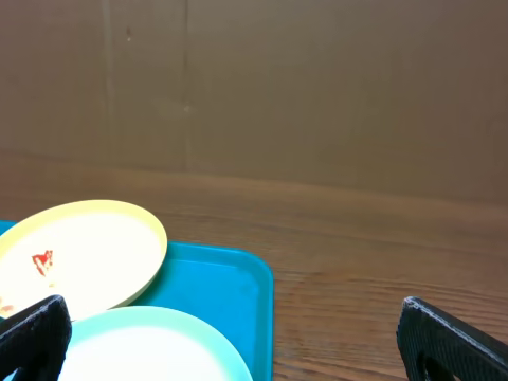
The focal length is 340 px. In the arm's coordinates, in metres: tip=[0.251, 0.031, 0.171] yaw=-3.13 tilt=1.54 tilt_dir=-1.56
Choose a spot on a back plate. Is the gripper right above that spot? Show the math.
Back plate: pixel (71, 254)
Going straight down, the gripper lands: below the image
Gap right in the image: about -0.176 m
Gap up in the image: about 0.243 m
Image right, in the arm's axes = (cos(yaw), sin(yaw)) = (cos(-3.13), sin(-3.13)) = (-1.000, -0.012)
Image up, in the arm's axes = (-sin(yaw), cos(yaw)) = (0.012, -1.000)
Move = gap right * image right + gap up * image up = -0.176 * (-1.000, -0.012) + 0.243 * (0.012, -1.000) = (0.179, -0.241) m
Goal = tip + move = (0.251, 0.031) + (0.179, -0.241) = (0.430, -0.210) m
Distance to move = sqrt(0.179^2 + (-0.241)^2) = 0.300 m
Lined up (within 0.02 m)? 0.300 >= 0.02, so no
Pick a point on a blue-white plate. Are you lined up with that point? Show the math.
Blue-white plate: pixel (151, 344)
Going straight down, the gripper lands: below the image
Gap right in the image: about -0.059 m
Gap up in the image: about 0.126 m
Image right, in the arm's axes = (cos(yaw), sin(yaw)) = (cos(-3.13), sin(-3.13)) = (-1.000, -0.012)
Image up, in the arm's axes = (-sin(yaw), cos(yaw)) = (0.012, -1.000)
Move = gap right * image right + gap up * image up = -0.059 * (-1.000, -0.012) + 0.126 * (0.012, -1.000) = (0.061, -0.125) m
Goal = tip + move = (0.251, 0.031) + (0.061, -0.125) = (0.312, -0.094) m
Distance to move = sqrt(0.061^2 + (-0.125)^2) = 0.139 m
Lined up (within 0.02 m)? 0.139 >= 0.02, so no
